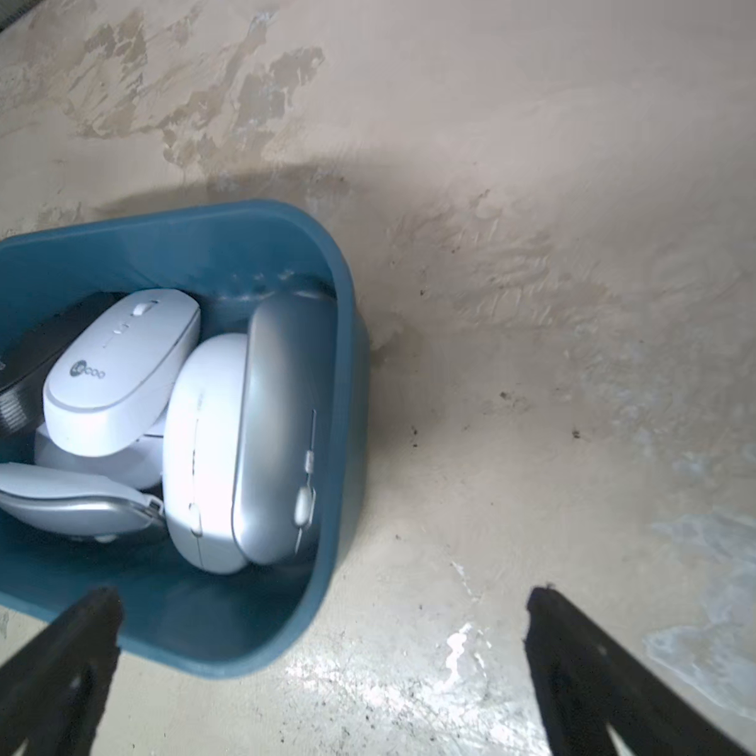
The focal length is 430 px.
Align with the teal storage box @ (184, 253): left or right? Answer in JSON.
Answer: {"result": "left"}
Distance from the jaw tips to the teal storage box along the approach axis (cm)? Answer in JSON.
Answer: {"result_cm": 15.0}
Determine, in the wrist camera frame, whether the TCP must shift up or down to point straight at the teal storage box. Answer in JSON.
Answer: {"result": "up"}
